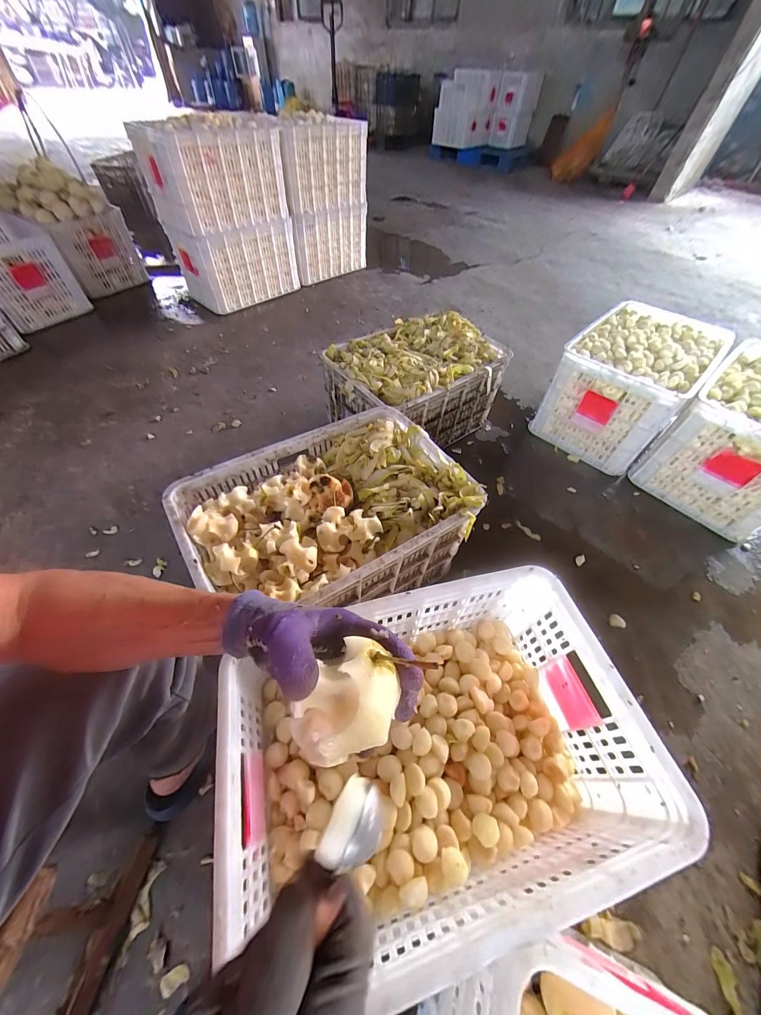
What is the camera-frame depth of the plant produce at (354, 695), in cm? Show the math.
Opposite edges: (346, 637), (346, 761)
Real size across the line of sight ≈ 8.3 cm
Size in pixels = 761 - 637 = 124 px
Focal length ≈ 340 px
Depth = focal length · real size / size in pixels = 340 · 8.3 / 124 = 22.8 cm
